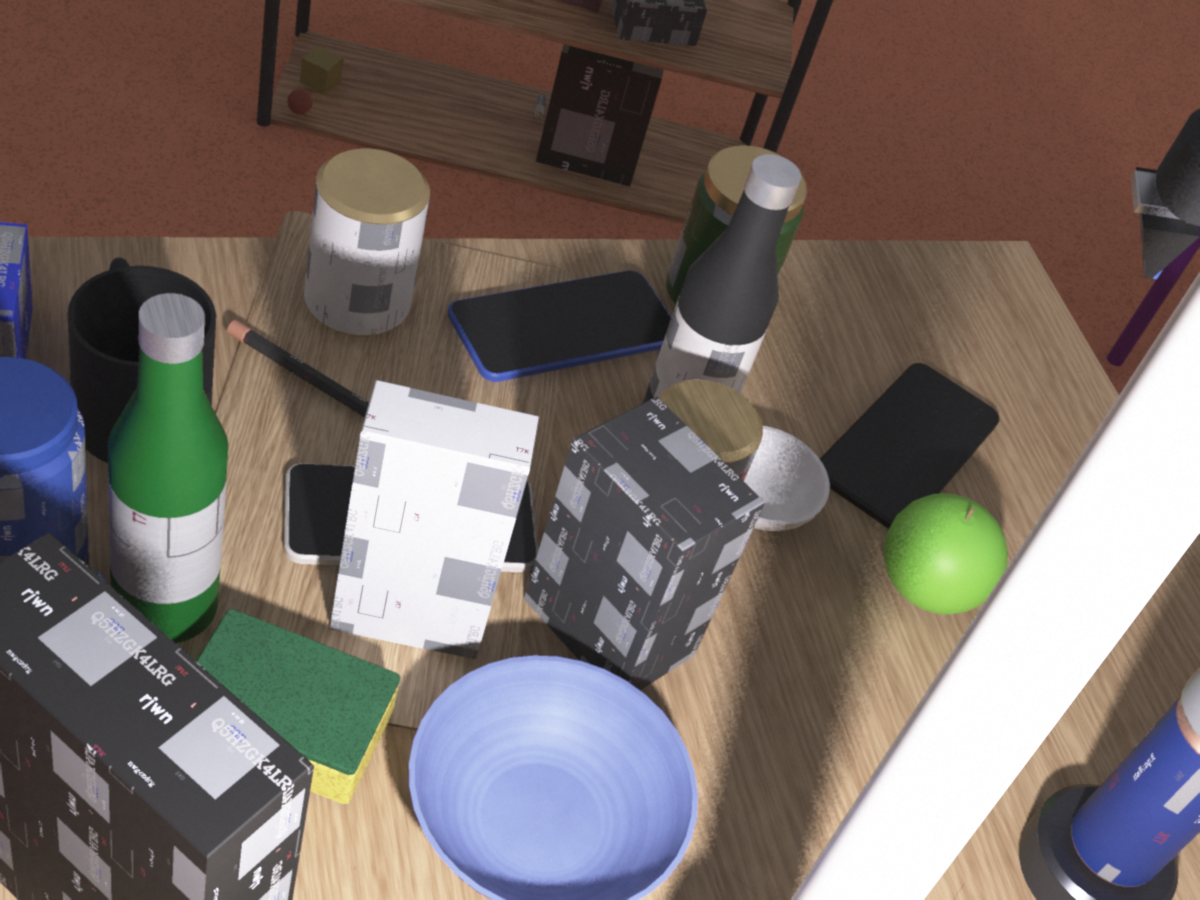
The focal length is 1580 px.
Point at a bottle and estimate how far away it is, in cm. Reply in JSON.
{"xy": [168, 477], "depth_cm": 78.8}
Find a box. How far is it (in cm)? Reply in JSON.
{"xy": [640, 544], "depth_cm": 84.9}
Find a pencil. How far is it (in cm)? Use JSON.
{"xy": [298, 367], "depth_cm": 104.1}
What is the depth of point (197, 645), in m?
0.896
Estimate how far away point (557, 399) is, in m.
1.090
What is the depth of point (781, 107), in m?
2.341
